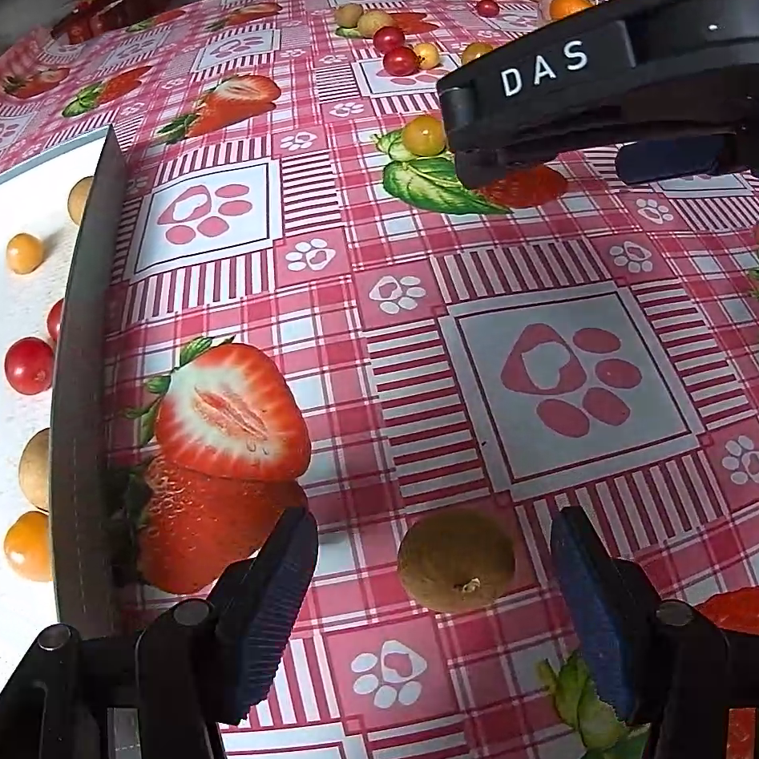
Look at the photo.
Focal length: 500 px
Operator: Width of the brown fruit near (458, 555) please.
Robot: 3 centimetres
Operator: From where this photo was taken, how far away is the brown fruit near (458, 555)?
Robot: Its depth is about 11 centimetres.
